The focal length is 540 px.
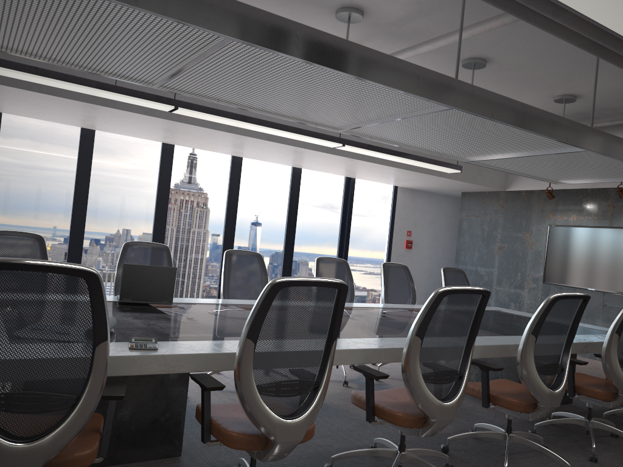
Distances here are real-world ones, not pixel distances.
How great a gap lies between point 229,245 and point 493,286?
15.3 ft

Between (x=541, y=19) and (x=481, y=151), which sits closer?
(x=541, y=19)

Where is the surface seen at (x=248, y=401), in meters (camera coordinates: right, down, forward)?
(-0.26, 0.70, 2.24)

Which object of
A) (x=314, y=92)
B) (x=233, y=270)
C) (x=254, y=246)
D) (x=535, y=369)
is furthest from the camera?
(x=254, y=246)

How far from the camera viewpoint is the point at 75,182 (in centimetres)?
751

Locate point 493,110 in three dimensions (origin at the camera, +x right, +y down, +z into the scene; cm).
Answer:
(129, -87, 381)

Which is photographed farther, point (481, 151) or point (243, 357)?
point (481, 151)

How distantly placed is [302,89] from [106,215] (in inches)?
201

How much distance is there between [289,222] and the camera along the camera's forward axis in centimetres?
939

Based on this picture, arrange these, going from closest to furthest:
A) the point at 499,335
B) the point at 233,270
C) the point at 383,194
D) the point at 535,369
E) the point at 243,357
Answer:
the point at 243,357, the point at 535,369, the point at 499,335, the point at 233,270, the point at 383,194

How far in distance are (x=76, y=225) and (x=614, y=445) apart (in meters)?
6.79

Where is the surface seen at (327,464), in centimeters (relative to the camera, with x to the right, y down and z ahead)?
(9, 132, 309)

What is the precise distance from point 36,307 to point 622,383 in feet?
12.3

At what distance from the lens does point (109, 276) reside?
7.82 m

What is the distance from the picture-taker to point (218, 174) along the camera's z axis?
28.4 feet

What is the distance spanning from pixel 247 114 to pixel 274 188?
8.45 ft

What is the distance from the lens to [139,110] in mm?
6044

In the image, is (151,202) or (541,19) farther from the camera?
(151,202)

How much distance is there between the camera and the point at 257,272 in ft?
16.7

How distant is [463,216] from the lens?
10.2m

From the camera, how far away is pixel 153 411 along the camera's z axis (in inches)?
118

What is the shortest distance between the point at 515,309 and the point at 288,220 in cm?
414

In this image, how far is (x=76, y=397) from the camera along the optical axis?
6.23 feet
